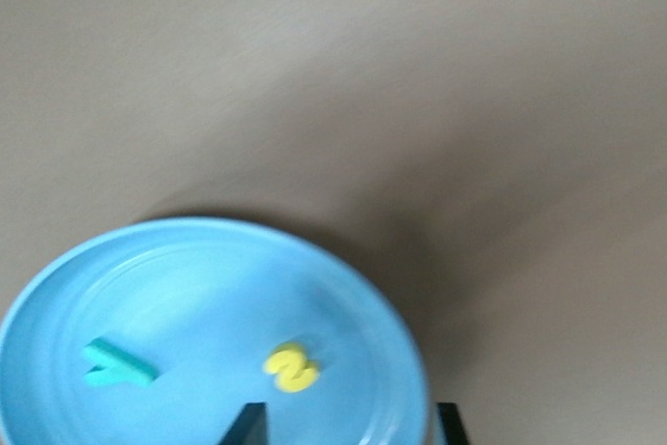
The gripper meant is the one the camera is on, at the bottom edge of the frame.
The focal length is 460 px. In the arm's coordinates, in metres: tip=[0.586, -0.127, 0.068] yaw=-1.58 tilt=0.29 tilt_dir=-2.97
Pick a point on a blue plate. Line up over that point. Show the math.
Blue plate: at (197, 298)
Where the gripper would land: (350, 335)
Offset right in the image ≈ -0.070 m
Offset up in the image ≈ 0.020 m
Image right, in the arm's axes = (cos(yaw), sin(yaw)) = (cos(-1.58), sin(-1.58)) = (-0.009, -1.000)
Image up, in the arm's axes = (-sin(yaw), cos(yaw)) = (1.000, -0.009)
Move = offset right × image right + offset up × image up = -0.070 × (-0.009, -1.000) + 0.020 × (1.000, -0.009) = (0.021, 0.070) m
New position = tip + move = (0.586, -0.127) + (0.021, 0.070) = (0.607, -0.057) m
Distance to move = √(0.021² + 0.070²) = 0.073 m
Already lined up (within 0.02 m)? 0.073 ≥ 0.02, so no
